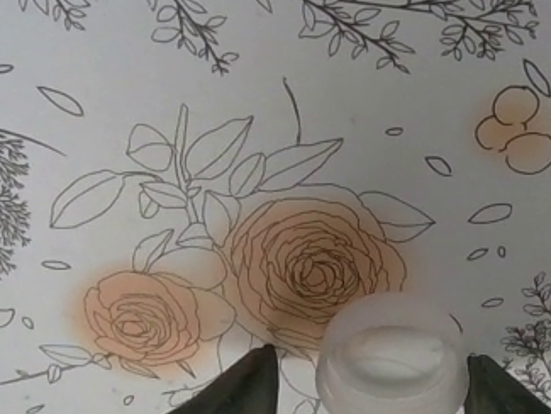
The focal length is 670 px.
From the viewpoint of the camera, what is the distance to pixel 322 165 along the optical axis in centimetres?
13.2

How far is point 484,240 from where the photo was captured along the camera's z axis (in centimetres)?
13.3

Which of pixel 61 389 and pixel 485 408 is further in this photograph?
pixel 61 389

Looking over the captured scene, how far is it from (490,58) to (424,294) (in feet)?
0.168

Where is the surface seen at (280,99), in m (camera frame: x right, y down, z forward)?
(0.001, -0.020, 0.128)

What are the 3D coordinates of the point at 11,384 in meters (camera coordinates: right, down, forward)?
(-0.065, 0.044, 0.171)

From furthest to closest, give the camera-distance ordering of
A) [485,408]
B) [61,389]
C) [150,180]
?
[61,389] → [150,180] → [485,408]

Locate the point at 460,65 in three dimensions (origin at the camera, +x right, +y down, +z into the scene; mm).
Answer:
(33, -25, 119)

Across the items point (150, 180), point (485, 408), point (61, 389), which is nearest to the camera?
point (485, 408)

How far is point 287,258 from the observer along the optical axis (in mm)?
142

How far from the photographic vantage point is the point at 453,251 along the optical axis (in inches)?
5.31

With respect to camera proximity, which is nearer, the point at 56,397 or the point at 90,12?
the point at 90,12

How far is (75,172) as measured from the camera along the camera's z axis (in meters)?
0.142

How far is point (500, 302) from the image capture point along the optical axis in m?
0.138

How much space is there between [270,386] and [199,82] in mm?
61

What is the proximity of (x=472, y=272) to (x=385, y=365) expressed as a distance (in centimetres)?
2.7

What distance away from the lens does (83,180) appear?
143mm

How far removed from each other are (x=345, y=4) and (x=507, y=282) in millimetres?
65

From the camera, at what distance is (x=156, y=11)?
125 millimetres

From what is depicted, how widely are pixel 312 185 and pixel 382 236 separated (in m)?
0.018

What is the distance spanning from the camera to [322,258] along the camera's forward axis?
14.1 centimetres

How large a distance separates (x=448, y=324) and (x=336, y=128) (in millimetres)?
49
